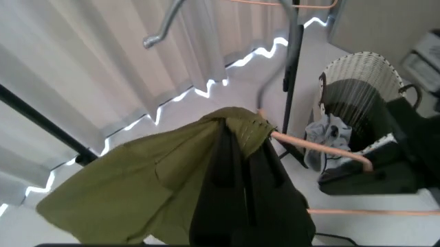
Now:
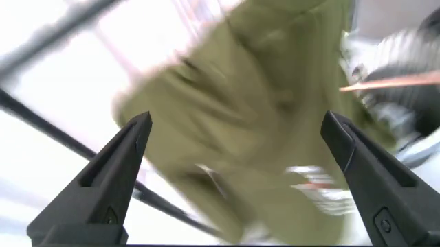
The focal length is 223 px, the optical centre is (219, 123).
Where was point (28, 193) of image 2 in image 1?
out of view
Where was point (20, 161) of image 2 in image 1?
out of view
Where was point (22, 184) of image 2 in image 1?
out of view
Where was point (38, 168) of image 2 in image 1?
out of view
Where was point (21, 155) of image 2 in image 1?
out of view
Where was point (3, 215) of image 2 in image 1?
out of view
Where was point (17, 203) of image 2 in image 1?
out of view
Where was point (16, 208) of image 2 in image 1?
out of view
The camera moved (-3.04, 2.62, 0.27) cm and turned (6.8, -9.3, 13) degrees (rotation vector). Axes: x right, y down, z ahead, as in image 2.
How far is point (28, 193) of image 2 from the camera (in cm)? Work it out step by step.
In image 1: out of view, so can't triangulate
Estimated depth: about 108.8 cm
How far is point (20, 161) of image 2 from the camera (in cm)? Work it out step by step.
In image 1: out of view, so can't triangulate
Estimated depth: about 98.9 cm
